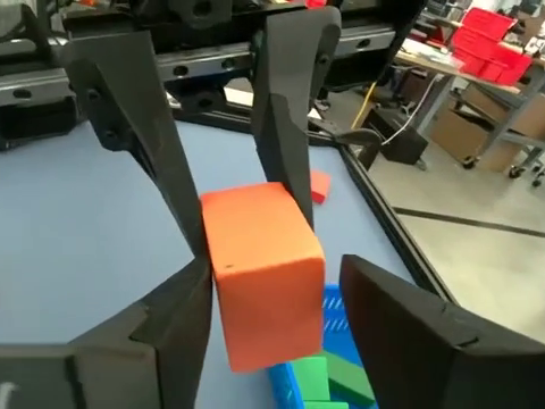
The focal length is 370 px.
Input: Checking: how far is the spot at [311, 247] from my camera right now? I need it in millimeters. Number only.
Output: 97
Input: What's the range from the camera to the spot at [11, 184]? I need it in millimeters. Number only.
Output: 341
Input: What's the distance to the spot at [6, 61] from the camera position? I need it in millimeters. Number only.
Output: 129
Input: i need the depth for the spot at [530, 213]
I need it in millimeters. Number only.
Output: 3022
